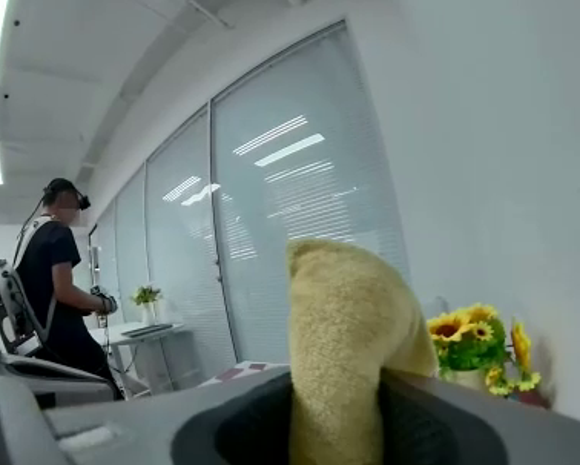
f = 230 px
Please report the distance between the lens and pixel <157, 126>. [inches] A rough figure will do.
Looks like 84 in.

Which is nearest the camera out of the cloth at pixel <336, 384> and pixel <356, 46>?
The cloth at pixel <336, 384>, by the look of it.

Work out how far pixel <362, 52> is from the camera's viewpoint. [inches] A rough figure will do.
That's 38 in.

For this image, determine the depth of pixel <280, 79>. [inches] A rough figure will do.
About 51 in from the camera.

Distance from camera to pixel <384, 71>: does it exceed 69 in? Yes or no?
no

Estimate how far from the lens pixel <229, 189> is. [inches] A rough figure will do.
57 in from the camera.

If I'm looking through this camera, how far away is pixel <180, 140>, in inches? A rough figure will do.
Looks like 74 in.

How far is the cloth at pixel <336, 384> away from pixel <362, 52>, in inches? A rough figure will do.
Best guess: 53 in.

